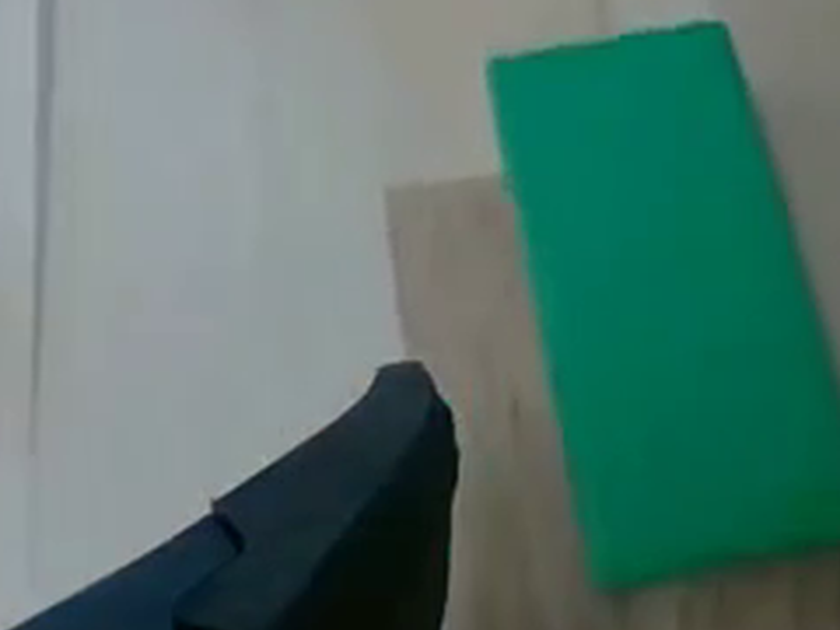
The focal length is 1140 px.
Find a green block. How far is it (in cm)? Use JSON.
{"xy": [715, 463], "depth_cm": 11.5}
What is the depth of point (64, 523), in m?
0.126
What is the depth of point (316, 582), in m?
0.066
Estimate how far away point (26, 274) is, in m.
0.137
